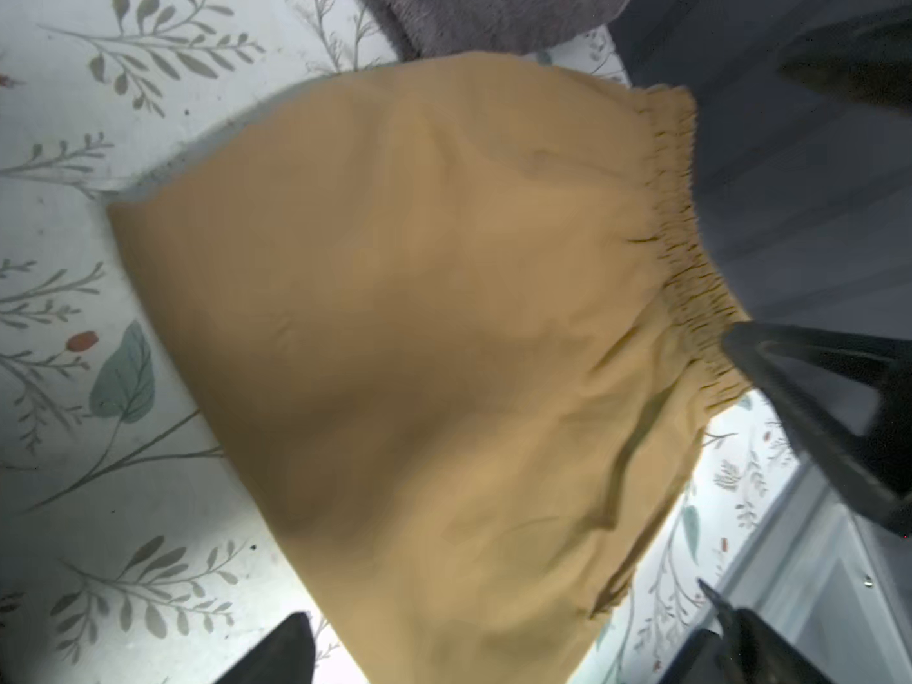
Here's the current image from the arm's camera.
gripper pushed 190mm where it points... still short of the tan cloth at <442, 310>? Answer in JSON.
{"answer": false}
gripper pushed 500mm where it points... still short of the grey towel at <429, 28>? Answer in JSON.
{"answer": false}
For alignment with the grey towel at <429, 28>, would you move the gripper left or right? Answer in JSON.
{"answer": "left"}
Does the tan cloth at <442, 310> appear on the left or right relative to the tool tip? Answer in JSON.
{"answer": "left"}
